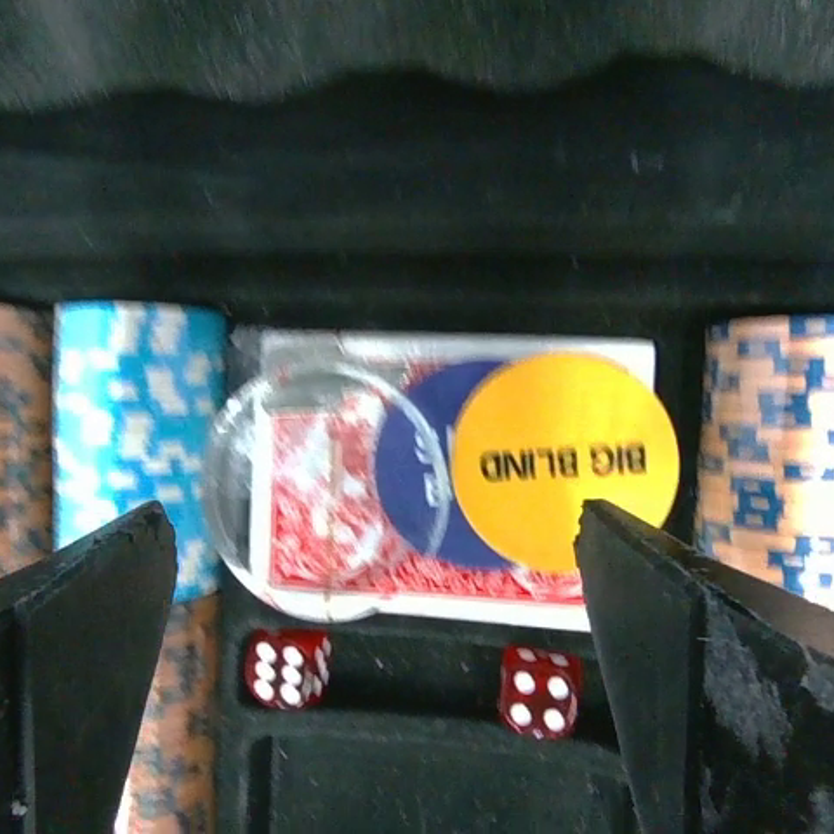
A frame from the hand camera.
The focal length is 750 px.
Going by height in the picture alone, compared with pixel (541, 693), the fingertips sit higher.
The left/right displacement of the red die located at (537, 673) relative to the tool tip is 0.04 m right.
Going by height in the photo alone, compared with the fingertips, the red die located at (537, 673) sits lower.
